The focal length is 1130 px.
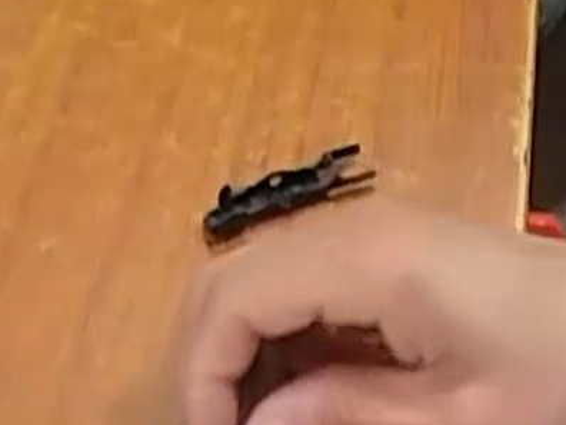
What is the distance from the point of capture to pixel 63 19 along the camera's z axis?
0.411m

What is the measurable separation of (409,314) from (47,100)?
7.17 inches

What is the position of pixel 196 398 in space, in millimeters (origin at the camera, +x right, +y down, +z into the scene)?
(-20, 43, 268)

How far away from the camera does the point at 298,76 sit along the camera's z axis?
0.390 m

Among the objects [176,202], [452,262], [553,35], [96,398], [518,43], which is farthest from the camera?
[553,35]

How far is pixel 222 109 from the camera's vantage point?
1.254 ft

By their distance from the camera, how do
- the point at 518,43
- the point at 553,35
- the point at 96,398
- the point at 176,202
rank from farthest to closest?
the point at 553,35
the point at 518,43
the point at 176,202
the point at 96,398

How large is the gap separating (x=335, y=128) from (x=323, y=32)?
4.2 cm

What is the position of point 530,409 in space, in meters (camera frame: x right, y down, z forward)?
(0.055, 0.044, 0.258)

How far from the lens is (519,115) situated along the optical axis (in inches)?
14.75

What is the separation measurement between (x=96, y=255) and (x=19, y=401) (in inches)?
2.06

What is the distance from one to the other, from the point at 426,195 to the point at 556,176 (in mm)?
776

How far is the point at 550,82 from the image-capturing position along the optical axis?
3.637 ft

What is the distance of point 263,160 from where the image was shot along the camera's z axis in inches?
14.38

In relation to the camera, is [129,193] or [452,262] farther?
[129,193]

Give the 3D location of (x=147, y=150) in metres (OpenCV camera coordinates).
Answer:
(-0.044, -0.020, 0.372)

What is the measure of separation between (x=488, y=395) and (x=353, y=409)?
31mm

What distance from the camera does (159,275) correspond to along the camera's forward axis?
1.113ft

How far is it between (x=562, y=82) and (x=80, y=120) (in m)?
0.813

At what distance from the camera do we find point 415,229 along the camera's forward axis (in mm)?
259

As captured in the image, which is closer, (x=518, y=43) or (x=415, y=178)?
(x=415, y=178)

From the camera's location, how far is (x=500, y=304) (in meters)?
0.255

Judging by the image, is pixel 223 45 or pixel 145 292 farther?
pixel 223 45
